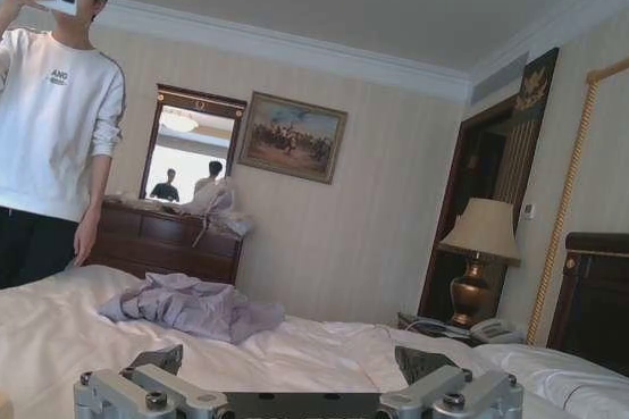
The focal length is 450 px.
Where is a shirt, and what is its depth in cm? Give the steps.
Pixel: (59, 111)
Endpoints: (16, 208), (50, 36)
Size in pixels = sqrt((50 - 16)**2 + (208 - 36)**2) = 175 px
Actual size ~ 59.9 cm
Depth = focal length * actual size / size in pixels = 450 * 59.9 / 175 = 154.0 cm
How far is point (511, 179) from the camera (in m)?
2.679
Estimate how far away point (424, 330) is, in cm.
227.1
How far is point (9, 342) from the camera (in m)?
0.852
